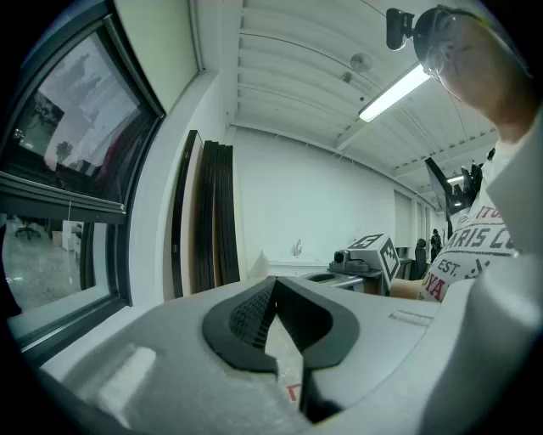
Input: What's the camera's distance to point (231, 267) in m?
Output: 0.84 m.
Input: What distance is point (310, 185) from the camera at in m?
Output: 2.00 m.
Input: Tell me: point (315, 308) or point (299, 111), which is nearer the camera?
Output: Point (315, 308).
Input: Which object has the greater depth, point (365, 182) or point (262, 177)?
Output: Point (365, 182).
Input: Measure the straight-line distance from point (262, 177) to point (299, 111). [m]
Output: 1.13 m.
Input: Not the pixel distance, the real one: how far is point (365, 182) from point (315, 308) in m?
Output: 3.02 m.
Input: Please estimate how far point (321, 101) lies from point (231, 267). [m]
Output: 2.17 m.
